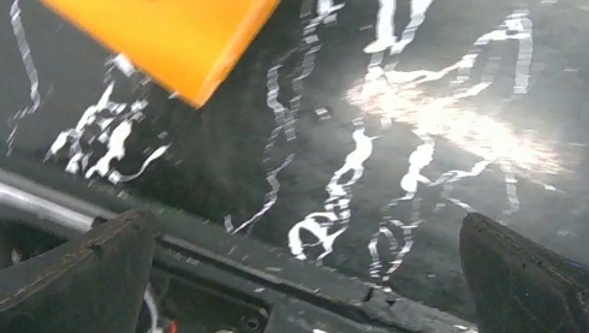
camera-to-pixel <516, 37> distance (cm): 25.3
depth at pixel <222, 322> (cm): 35.2
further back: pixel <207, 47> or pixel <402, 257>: pixel <402, 257>
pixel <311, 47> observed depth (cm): 26.9
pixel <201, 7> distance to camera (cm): 24.8
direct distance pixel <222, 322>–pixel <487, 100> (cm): 22.1
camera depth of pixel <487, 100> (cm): 26.7
